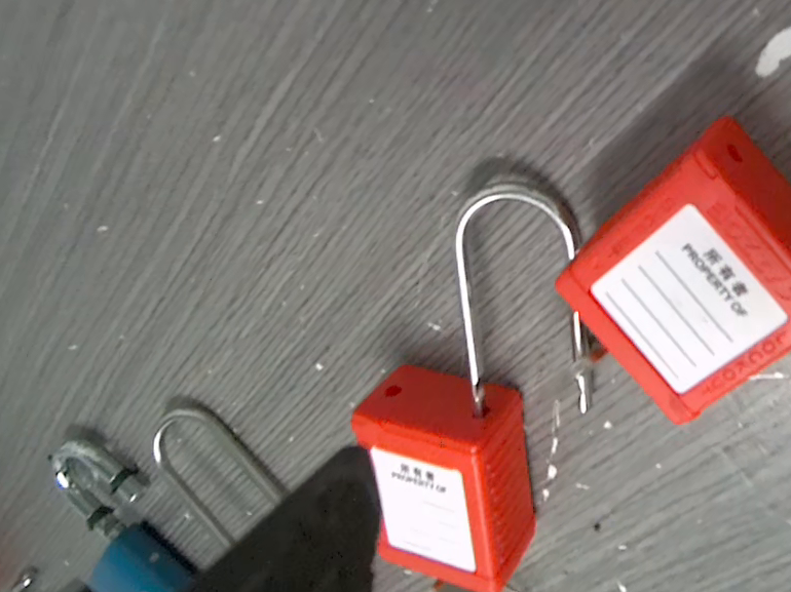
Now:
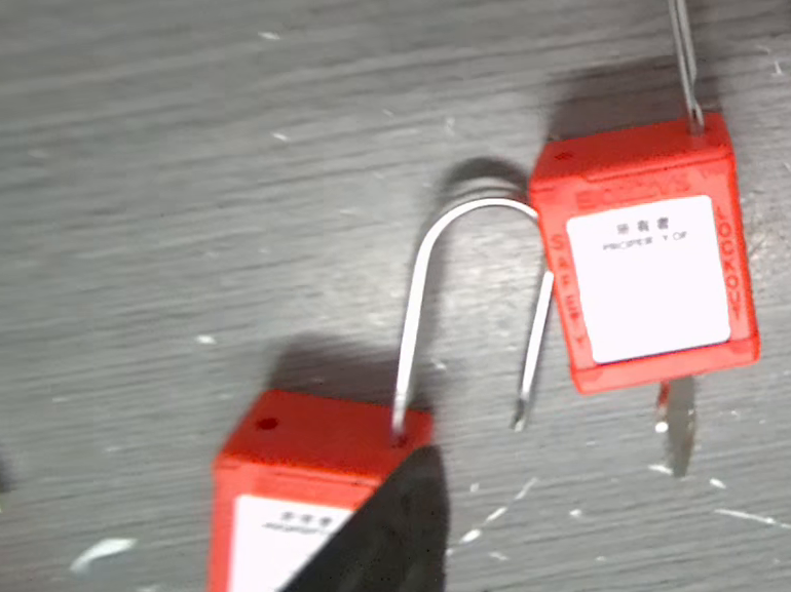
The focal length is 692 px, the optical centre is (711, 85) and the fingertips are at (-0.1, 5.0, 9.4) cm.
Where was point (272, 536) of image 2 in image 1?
[399, 484]
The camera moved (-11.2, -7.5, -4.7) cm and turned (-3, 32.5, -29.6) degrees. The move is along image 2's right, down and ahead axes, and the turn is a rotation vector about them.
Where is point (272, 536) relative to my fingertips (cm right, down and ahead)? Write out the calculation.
Match in image 1: (399, 484)
Lens distortion: small
With the camera's turn undone = (399, 484) rotated by (3, -32.5, 29.6) degrees = (-662, 224)
Shift in x = -662 - 272 = -934 px
Pixels from centre = -662 - 711 = -1373 px
Depth = (focal length * move right - pixels from centre * move ahead) / shift = (692 * (-11.2) - (-1373) * (-4.7)) / (-934) = (-7750.4 - 6453.1) / (-934) = -14203.5 / (-934) = 15.2 cm
Right of the camera ≈ -9.6 cm
Down from the camera ≈ 9.3 cm
From the fingertips = (right, down, depth) - fingertips = (-9.6, 9.3, 15.2) - (-0.1, 5.0, 9.4) = (-9.5, 4.3, 5.8) cm
Between the fingers? no
